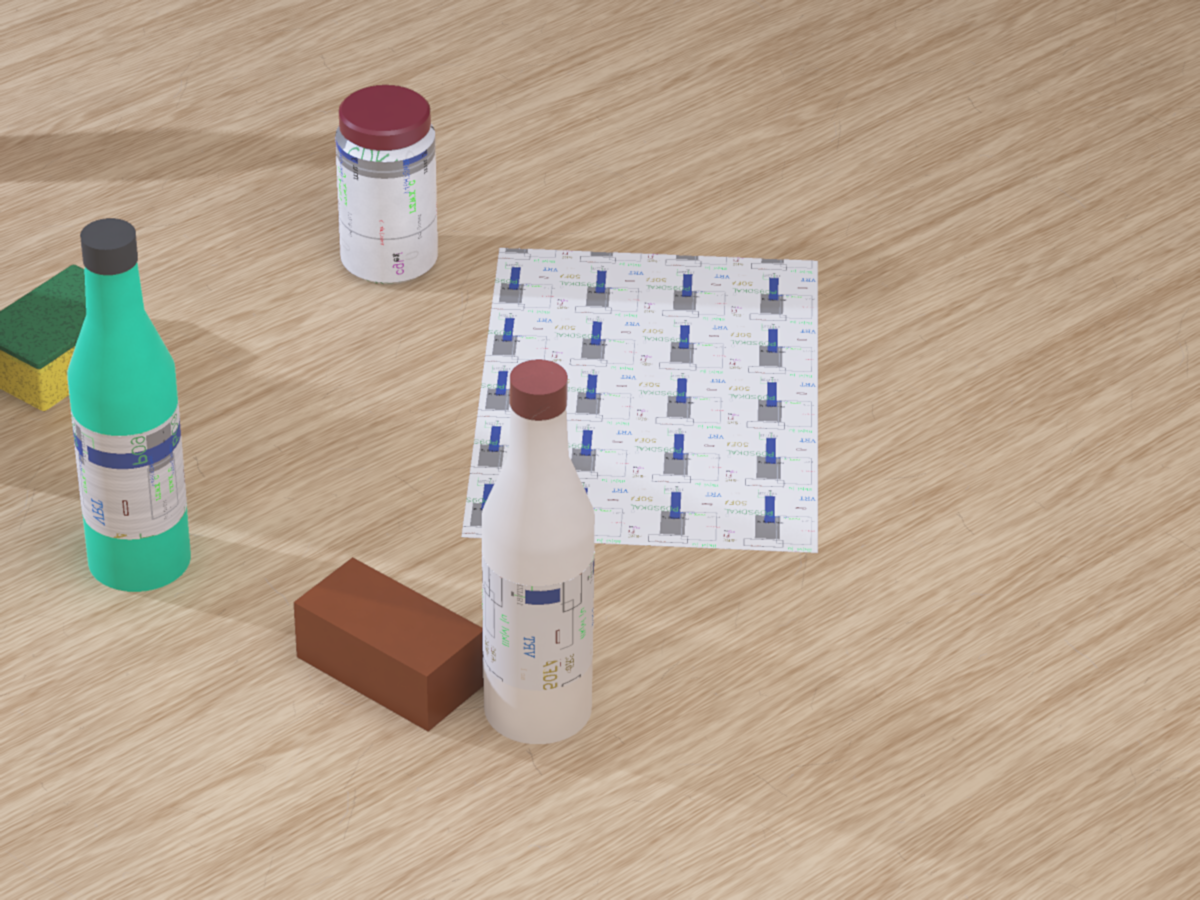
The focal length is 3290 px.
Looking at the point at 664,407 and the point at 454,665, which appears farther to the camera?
the point at 664,407

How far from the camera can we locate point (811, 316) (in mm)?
2119

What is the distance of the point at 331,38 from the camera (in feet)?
7.80

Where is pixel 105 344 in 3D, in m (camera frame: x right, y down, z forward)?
(-0.271, -0.058, 1.804)

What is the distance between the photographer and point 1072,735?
5.963 feet

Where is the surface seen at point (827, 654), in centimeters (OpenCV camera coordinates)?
(12.9, 11.6, 186.7)

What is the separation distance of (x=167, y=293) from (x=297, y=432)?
0.17 meters

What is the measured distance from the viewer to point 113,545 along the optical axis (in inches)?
74.04

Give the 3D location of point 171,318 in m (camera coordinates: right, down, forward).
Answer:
(-0.275, -0.084, 2.109)

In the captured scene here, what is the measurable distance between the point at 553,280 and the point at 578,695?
427 millimetres

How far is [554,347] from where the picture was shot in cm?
209.0

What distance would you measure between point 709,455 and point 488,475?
0.446ft

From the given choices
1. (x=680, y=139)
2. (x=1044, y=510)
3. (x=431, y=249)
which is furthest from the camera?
(x=680, y=139)

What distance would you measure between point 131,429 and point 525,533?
0.831 ft

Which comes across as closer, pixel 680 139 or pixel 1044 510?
pixel 1044 510

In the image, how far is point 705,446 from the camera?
6.604 feet

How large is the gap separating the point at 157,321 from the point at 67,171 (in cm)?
18.8

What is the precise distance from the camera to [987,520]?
1962mm

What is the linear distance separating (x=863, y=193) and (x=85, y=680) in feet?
2.23

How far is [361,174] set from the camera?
2084 millimetres

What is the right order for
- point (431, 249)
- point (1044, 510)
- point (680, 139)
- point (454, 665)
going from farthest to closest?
point (680, 139) → point (431, 249) → point (1044, 510) → point (454, 665)

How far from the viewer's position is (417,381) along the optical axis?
206.1 cm

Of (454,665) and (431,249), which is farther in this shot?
(431,249)
